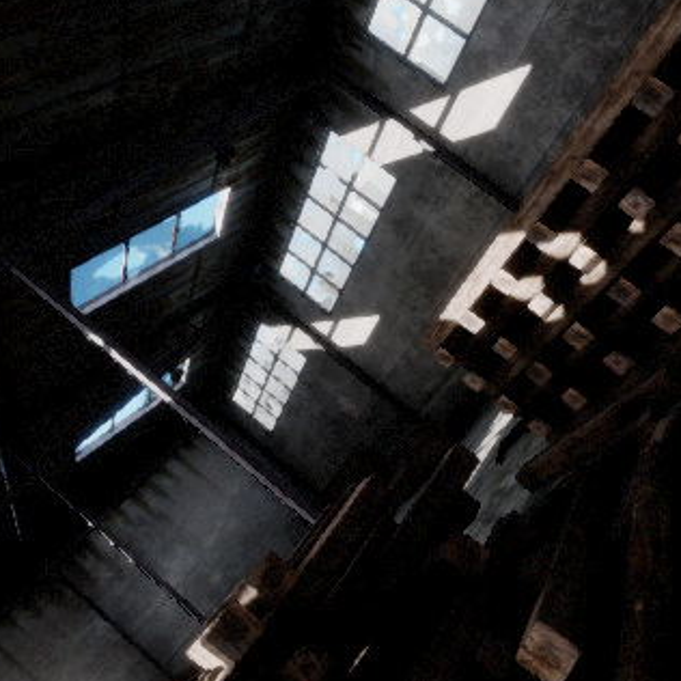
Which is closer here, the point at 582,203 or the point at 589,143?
the point at 589,143

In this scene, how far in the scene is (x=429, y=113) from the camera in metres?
13.8

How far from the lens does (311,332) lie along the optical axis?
20.5 metres

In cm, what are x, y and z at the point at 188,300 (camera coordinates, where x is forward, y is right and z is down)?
(1929, -426, -116)

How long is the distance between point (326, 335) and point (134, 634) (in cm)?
1154

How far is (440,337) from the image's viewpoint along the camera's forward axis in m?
8.39

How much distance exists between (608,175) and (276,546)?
21.7m

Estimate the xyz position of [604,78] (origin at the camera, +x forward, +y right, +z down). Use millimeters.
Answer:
(11451, 4449, -4441)

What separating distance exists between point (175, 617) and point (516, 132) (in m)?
18.6

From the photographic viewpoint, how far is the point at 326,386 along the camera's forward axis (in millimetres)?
21976

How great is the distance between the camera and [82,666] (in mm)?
21536

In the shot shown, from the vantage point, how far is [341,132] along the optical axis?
15.4 meters

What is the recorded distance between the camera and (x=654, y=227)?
5998 millimetres

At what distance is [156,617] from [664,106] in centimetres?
2228

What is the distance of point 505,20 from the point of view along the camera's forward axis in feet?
38.7

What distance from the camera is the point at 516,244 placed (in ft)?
22.6

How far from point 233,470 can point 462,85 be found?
17635 millimetres

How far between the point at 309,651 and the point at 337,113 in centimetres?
1289

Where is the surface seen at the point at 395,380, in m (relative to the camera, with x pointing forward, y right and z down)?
(19.73, 1.56, 1.09)

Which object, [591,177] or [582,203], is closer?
[591,177]
